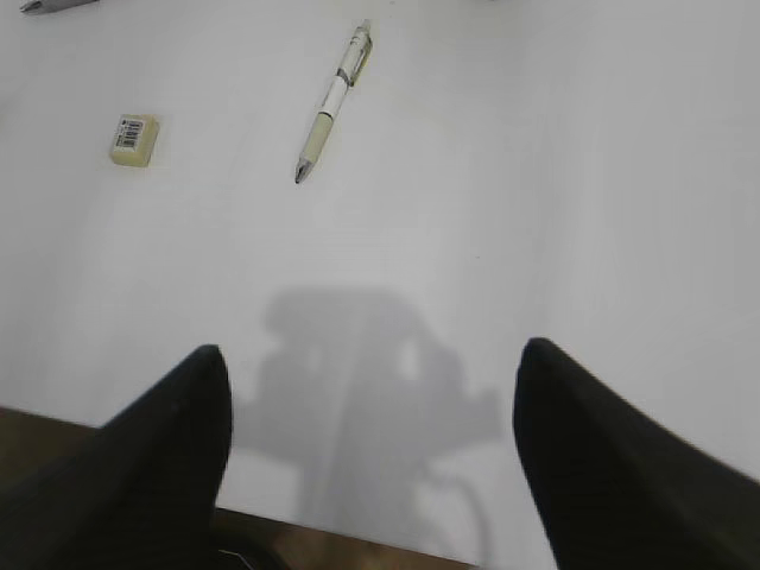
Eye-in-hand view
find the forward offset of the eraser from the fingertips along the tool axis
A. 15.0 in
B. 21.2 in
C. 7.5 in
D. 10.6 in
D
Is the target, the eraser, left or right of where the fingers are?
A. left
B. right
A
